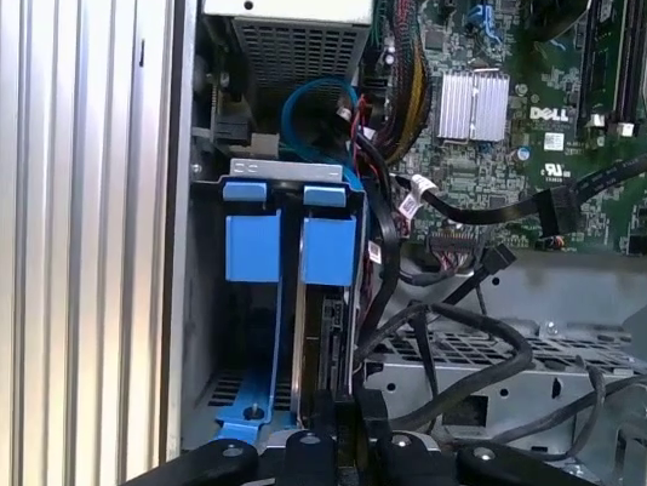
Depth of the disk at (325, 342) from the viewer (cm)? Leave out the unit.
19.6
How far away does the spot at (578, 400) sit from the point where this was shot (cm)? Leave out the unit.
23.8
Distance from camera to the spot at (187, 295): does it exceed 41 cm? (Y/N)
N
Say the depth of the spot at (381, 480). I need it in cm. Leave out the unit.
10.5
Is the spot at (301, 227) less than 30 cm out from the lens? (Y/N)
Y
